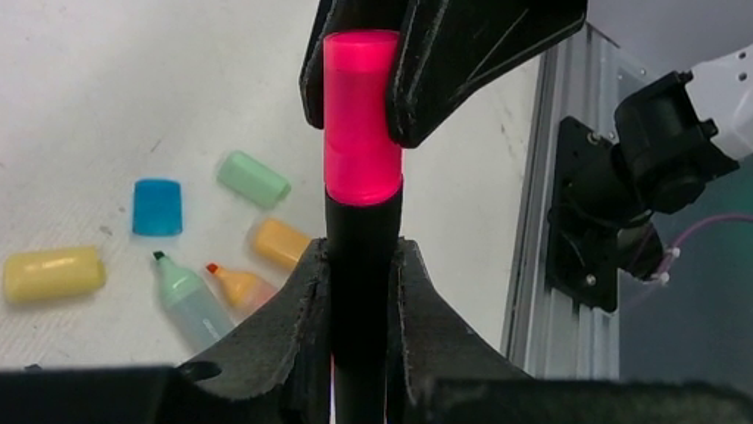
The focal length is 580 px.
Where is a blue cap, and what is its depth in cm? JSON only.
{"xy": [156, 198], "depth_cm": 33.0}
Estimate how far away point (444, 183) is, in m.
0.469
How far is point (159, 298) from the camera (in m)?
0.314
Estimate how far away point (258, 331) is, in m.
0.088
